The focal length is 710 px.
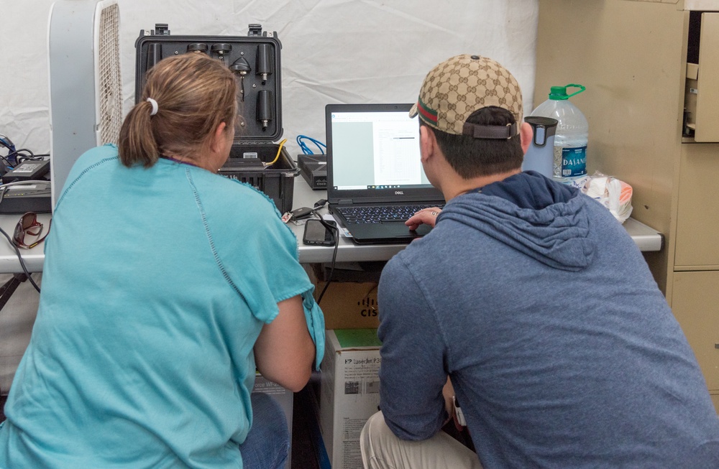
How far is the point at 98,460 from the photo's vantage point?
91 cm

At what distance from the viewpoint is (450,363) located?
3.23ft

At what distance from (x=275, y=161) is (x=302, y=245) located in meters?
0.36

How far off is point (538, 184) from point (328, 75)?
123 cm

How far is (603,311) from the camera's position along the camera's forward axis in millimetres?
921

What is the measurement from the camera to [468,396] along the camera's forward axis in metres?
1.02

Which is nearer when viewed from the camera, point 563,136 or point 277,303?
point 277,303

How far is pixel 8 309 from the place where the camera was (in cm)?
208

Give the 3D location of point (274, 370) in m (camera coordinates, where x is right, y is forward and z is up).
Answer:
(-0.13, 1.11, -0.21)

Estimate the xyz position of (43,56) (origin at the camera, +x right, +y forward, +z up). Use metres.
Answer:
(-0.88, 1.98, 0.50)

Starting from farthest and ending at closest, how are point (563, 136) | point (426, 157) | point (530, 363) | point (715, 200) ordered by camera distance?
point (563, 136)
point (715, 200)
point (426, 157)
point (530, 363)

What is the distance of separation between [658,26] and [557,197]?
30.3 inches

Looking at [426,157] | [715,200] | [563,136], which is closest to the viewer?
[426,157]

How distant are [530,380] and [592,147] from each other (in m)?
1.12

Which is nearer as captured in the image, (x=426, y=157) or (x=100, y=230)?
(x=100, y=230)

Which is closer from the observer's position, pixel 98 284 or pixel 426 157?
pixel 98 284

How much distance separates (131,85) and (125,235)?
3.94 feet

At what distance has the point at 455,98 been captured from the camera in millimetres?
1063

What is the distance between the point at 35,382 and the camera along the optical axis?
94cm

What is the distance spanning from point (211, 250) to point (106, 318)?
158mm

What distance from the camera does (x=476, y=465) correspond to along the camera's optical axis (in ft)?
3.86

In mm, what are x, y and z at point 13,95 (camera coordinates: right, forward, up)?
(-969, 1982, 389)

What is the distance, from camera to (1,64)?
1.96 metres
